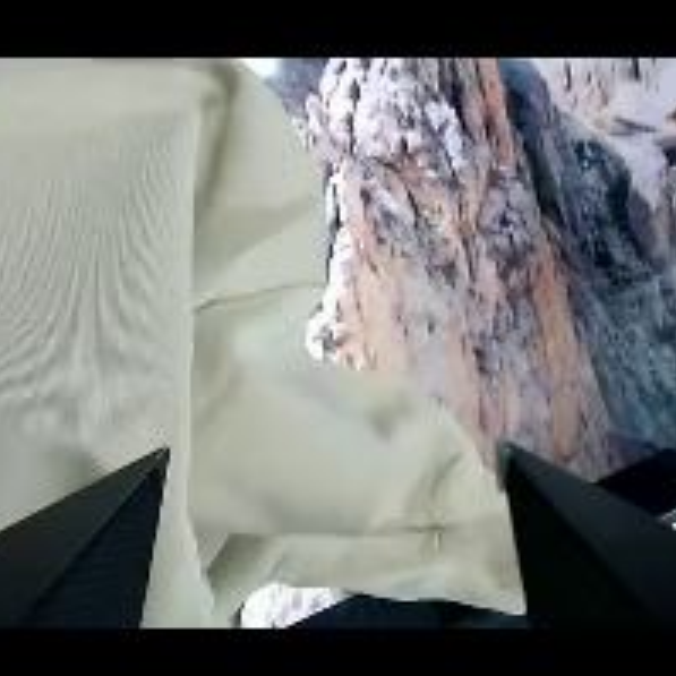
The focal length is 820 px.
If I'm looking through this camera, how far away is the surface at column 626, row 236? 50.0 cm.
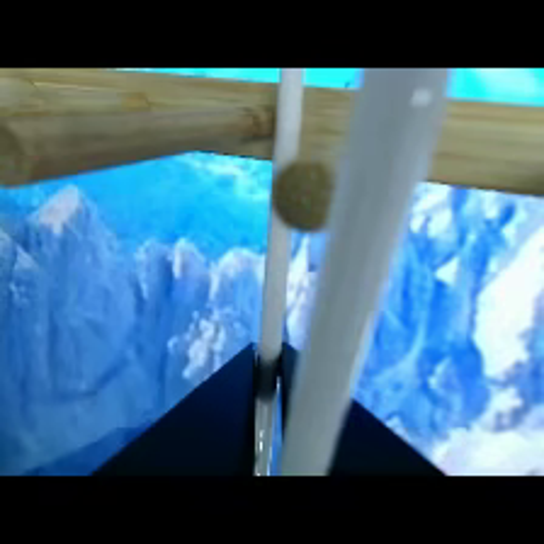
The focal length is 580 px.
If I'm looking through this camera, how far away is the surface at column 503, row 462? 14.3 cm.
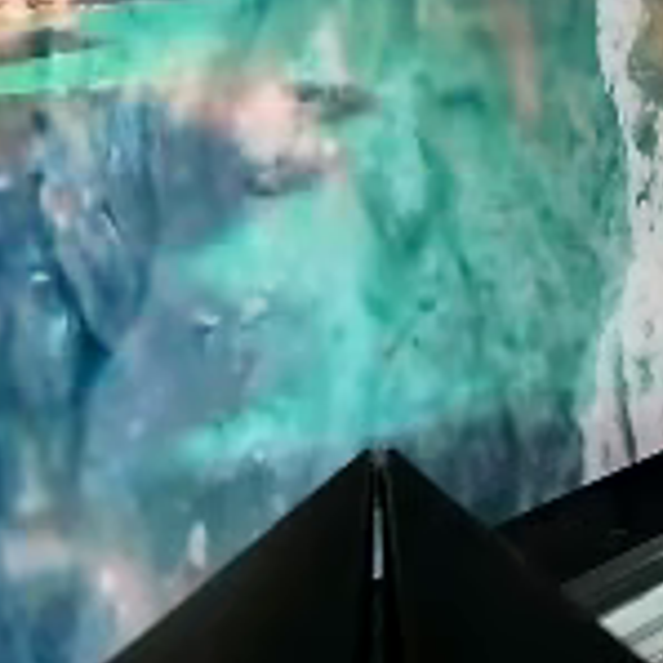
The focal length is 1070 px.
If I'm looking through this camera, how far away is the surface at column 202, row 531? 40.4 cm.
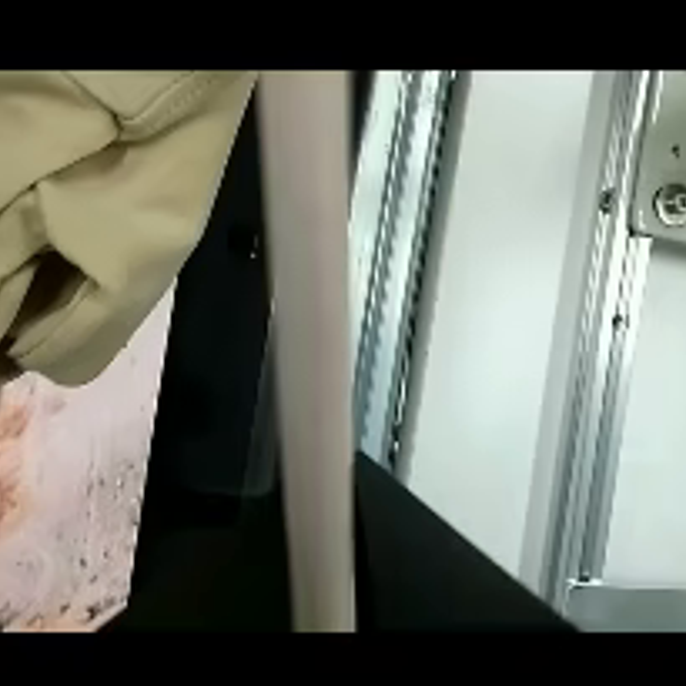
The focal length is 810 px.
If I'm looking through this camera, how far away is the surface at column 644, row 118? 35.0 cm.
